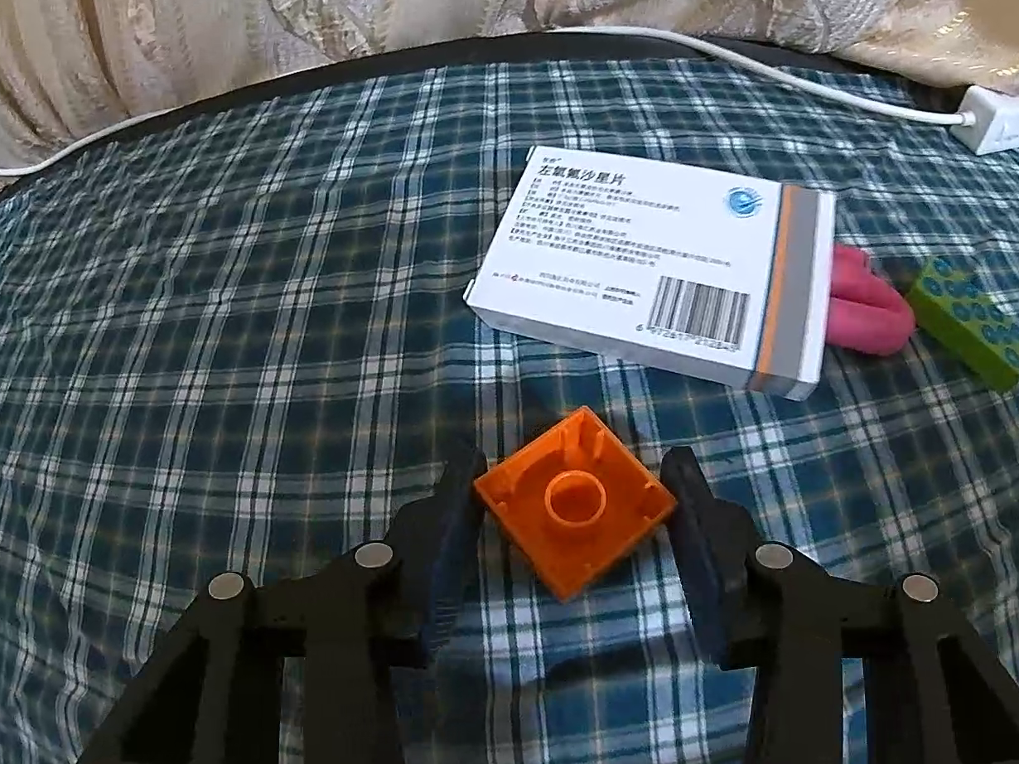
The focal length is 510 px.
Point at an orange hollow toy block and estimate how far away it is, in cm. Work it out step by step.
Position in the image: (571, 497)
Endpoints: (516, 544), (632, 454)
Span in the image = sqrt((632 - 516)**2 + (544 - 454)**2) = 147 px
Actual span ~ 3.1 cm
Depth = focal length * actual span / span in the image = 510 * 3.1 / 147 = 10.8 cm
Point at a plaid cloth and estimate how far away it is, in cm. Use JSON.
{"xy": [207, 348], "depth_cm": 15.5}
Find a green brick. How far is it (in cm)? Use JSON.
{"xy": [948, 303], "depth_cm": 15.8}
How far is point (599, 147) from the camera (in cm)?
22.7
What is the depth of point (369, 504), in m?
0.126
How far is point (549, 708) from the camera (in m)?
0.094
